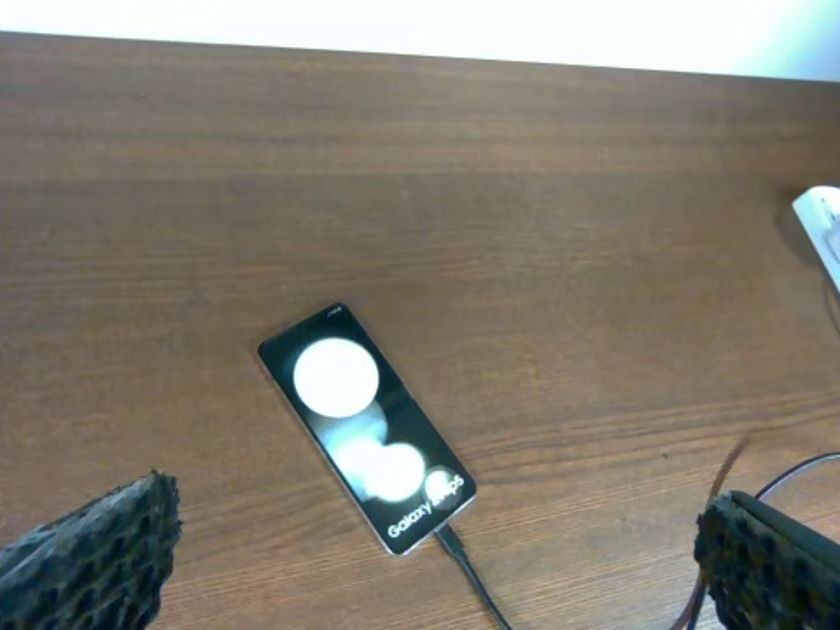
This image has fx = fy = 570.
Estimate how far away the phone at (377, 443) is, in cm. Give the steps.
True size ≈ 16.6 cm
Edges: (293, 325), (438, 527)
Size in pixels = √((438 − 293)² + (527 − 325)²) = 249 px
Distance = focal length × true size ÷ size in pixels = 570 × 16.6 ÷ 249 = 38.0 cm
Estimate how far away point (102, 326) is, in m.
0.364
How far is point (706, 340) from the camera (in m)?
0.497
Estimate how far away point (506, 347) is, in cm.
43.8
